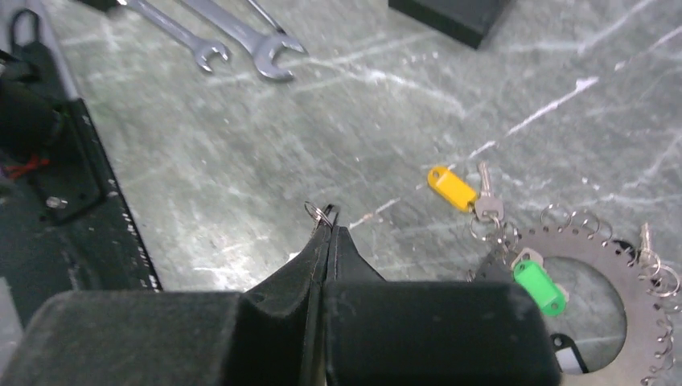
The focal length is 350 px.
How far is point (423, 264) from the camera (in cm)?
29.0
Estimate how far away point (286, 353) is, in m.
0.055
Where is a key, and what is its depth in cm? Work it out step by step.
Pixel: (489, 207)
Edges: (484, 161), (489, 219)
Size in pixels = sqrt((489 - 484)^2 + (219 - 161)^2) = 58 px
Actual size ≈ 5.1 cm
Depth = focal length * actual size / size in pixels = 350 * 5.1 / 58 = 30.8 cm
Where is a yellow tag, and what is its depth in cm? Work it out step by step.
Pixel: (446, 182)
Edges: (430, 170), (471, 204)
Size in pixels = sqrt((471 - 430)^2 + (204 - 170)^2) = 53 px
Actual size ≈ 4.5 cm
Depth = focal length * actual size / size in pixels = 350 * 4.5 / 53 = 29.7 cm
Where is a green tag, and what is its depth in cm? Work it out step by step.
Pixel: (532, 277)
Edges: (519, 262), (560, 312)
Size in pixels = sqrt((560 - 519)^2 + (312 - 262)^2) = 65 px
Actual size ≈ 4.9 cm
Depth = focal length * actual size / size in pixels = 350 * 4.9 / 65 = 26.4 cm
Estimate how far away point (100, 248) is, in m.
0.313
